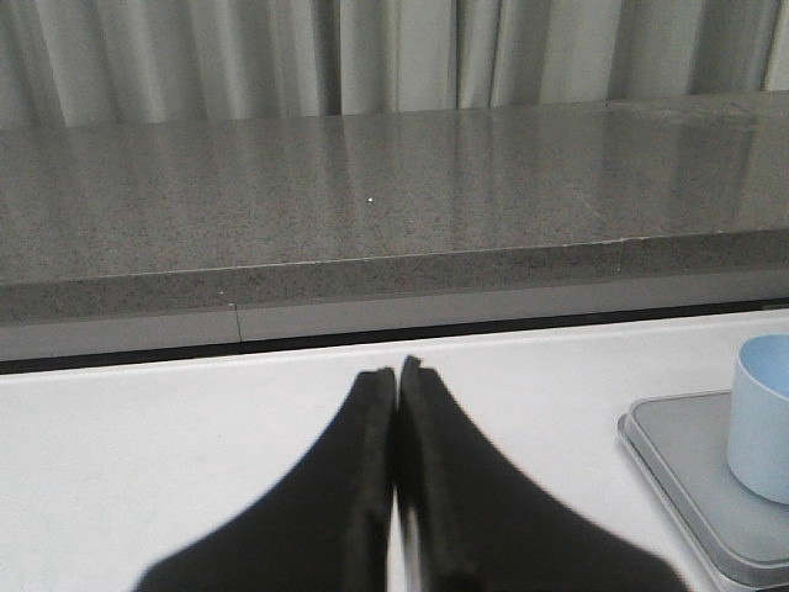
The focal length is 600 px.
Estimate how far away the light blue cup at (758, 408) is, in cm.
36.0
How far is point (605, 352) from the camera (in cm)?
57.3
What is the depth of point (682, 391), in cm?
51.8
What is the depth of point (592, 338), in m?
0.594
